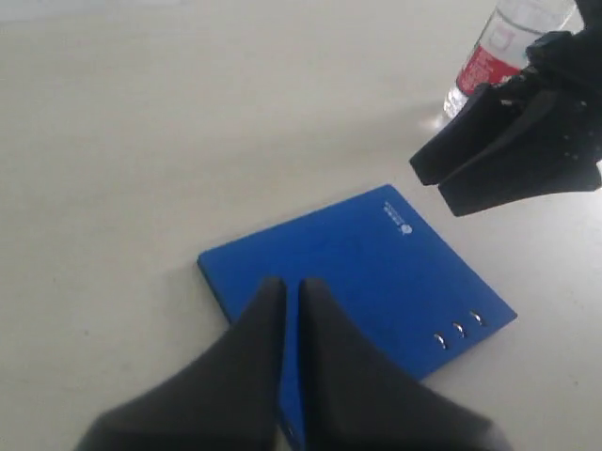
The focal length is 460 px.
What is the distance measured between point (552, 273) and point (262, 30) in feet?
1.381

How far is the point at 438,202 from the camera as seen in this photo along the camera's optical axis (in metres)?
0.437

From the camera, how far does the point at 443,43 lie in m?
0.636

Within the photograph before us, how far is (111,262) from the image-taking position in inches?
13.20

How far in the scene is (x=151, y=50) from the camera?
51.3 cm

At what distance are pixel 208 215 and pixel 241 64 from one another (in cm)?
22.4

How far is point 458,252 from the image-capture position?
1.316 feet

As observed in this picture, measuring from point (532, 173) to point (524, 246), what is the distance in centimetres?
20.4

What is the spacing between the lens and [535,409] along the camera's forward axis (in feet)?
1.063

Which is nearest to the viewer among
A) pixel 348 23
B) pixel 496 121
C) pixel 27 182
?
pixel 496 121

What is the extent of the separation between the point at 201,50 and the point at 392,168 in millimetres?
259

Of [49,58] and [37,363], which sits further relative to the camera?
[49,58]

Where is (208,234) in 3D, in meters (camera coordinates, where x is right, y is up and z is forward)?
(-0.072, -0.024, 0.367)

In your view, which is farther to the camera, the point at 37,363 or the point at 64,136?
the point at 64,136

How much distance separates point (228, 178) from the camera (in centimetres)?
40.9

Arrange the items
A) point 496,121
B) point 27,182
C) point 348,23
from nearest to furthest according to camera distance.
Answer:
point 496,121 → point 27,182 → point 348,23

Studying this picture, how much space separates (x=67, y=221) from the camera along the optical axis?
13.84 inches

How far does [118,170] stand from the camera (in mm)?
393

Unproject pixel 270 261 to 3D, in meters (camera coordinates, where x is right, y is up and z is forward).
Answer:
(-0.022, -0.043, 0.347)

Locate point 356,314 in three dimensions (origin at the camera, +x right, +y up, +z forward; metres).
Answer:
(0.040, -0.078, 0.328)

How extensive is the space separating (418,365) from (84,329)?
0.221m

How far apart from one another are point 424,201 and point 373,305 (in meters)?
0.140

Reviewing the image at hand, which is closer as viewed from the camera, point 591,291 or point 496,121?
point 496,121
